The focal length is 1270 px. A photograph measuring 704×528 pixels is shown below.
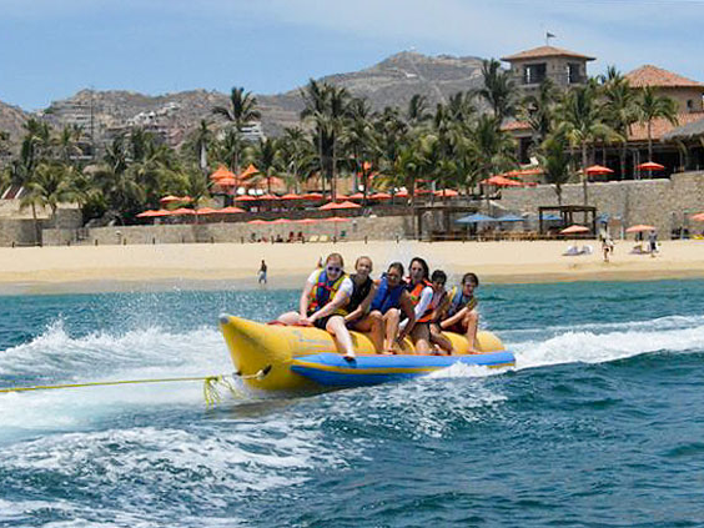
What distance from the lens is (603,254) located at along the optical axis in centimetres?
4687

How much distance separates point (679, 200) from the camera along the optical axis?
55460 mm

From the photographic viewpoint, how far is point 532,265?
152ft

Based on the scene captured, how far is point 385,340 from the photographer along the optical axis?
50.6 feet

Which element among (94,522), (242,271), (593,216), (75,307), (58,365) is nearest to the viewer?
(94,522)

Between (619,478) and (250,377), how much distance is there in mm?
4840

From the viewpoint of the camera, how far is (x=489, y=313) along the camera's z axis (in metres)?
29.1

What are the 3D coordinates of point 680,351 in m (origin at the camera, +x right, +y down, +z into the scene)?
(5.04, 1.34, 19.48)

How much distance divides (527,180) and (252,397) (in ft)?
187

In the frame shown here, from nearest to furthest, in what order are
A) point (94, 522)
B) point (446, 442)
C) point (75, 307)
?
1. point (94, 522)
2. point (446, 442)
3. point (75, 307)

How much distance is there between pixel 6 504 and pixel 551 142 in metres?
50.5

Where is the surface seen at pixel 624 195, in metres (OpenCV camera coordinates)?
(12.21, -3.07, 56.95)

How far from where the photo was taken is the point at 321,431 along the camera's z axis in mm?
12748

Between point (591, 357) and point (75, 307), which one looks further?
point (75, 307)

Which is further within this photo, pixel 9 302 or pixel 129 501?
pixel 9 302

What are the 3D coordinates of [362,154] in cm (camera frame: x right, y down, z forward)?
(59, -611, 7063)

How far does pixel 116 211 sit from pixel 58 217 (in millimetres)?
3944

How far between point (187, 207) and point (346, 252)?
20.2 metres

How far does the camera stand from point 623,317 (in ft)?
91.8

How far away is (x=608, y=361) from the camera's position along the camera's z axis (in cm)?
1838

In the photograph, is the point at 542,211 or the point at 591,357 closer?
the point at 591,357

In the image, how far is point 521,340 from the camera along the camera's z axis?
883 inches

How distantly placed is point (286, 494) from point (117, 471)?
1.49 meters
